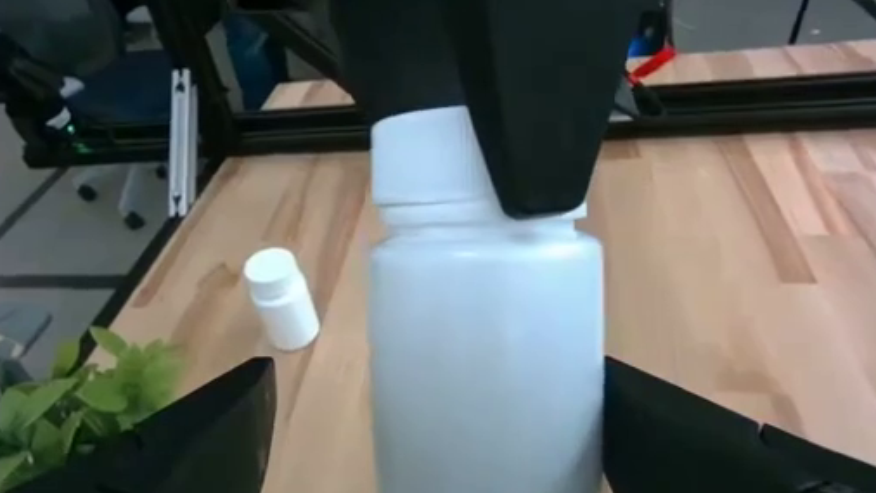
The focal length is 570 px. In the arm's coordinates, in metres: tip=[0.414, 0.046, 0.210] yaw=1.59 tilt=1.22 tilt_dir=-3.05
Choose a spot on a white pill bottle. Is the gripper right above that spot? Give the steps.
White pill bottle: at (483, 398)
Spot straight below the gripper: (444, 385)
Offset right in the image ≈ 0.007 m
Offset up in the image ≈ -0.019 m
Image right, in the arm's axes = (cos(yaw), sin(yaw)) = (cos(1.59), sin(1.59)) = (-0.019, 1.000)
Image up, in the arm's axes = (-sin(yaw), cos(yaw)) = (-1.000, -0.019)
Move = offset right × image right + offset up × image up = 0.007 × (-0.019, 1.000) + (-0.019) × (-1.000, -0.019) = (0.019, 0.007) m
Target = tip + move = (0.414, 0.046) + (0.019, 0.007) = (0.433, 0.053) m
Length of the move = √(0.019² + 0.007²) = 0.02025 m
Lined up (within 0.02 m)? 0.02025 ≥ 0.02, so no
